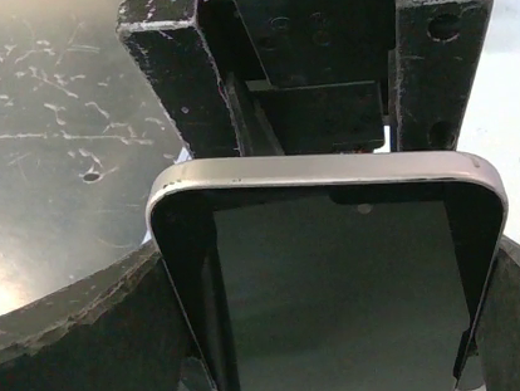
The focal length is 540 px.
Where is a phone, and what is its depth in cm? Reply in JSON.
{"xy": [329, 249], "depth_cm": 10.9}
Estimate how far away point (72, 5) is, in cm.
48.7
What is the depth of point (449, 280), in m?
0.117
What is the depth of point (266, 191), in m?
0.099
